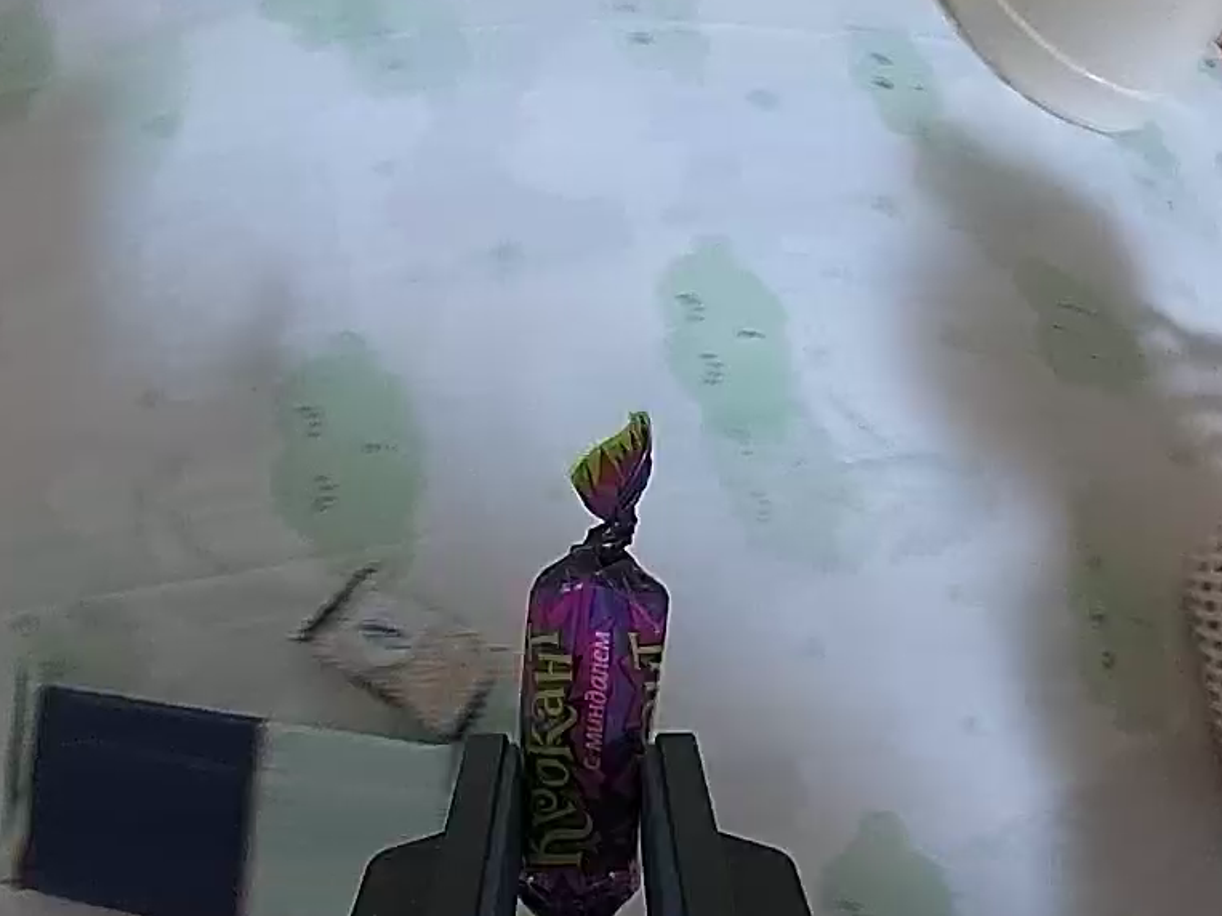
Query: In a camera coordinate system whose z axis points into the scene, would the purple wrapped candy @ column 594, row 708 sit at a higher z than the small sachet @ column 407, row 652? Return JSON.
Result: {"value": "no"}
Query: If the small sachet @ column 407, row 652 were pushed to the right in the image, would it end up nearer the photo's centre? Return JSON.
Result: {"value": "yes"}
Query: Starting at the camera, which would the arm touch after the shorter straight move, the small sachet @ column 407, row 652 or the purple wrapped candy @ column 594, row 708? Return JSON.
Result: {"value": "the purple wrapped candy"}
